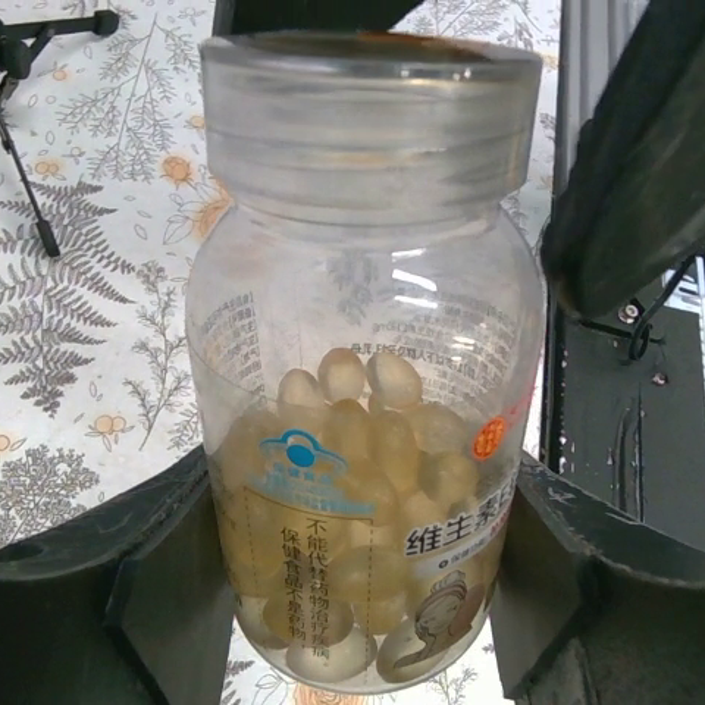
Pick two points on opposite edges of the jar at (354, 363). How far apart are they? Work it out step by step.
Physical span ≈ 4.4 cm
Edges: (191, 359), (535, 368)
Span in the image = √((535 − 191)² + (368 − 359)²) = 344 px
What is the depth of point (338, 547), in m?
0.083
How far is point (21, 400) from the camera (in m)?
0.350
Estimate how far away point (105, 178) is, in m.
0.414
